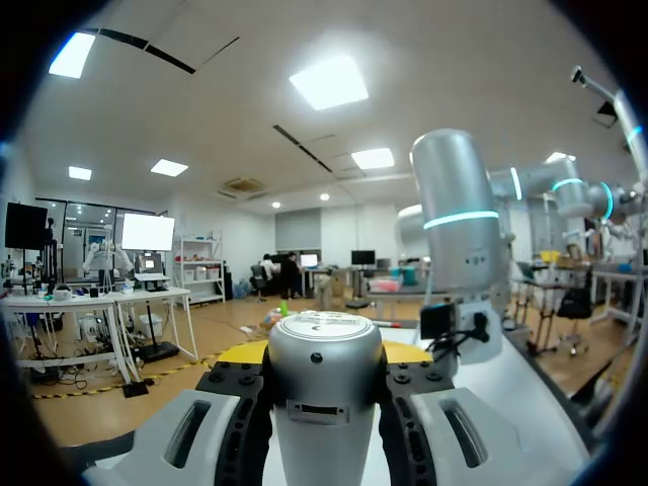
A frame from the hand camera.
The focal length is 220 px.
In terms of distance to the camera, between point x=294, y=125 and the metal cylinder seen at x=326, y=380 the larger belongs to point x=294, y=125.
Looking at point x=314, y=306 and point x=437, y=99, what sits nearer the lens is point x=437, y=99.
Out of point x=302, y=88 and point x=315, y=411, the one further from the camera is point x=302, y=88.
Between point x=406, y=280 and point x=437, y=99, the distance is 1.98 metres.
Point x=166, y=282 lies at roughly 1.65 metres from the camera.
